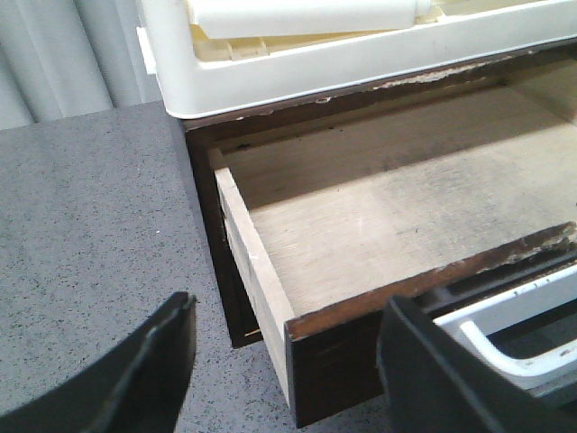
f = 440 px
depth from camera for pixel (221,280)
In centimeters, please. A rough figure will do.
32
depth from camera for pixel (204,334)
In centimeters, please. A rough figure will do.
39
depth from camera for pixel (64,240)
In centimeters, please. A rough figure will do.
49
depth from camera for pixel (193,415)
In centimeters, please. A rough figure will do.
33
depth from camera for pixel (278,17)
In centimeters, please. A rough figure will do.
24
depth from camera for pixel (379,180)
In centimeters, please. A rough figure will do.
34
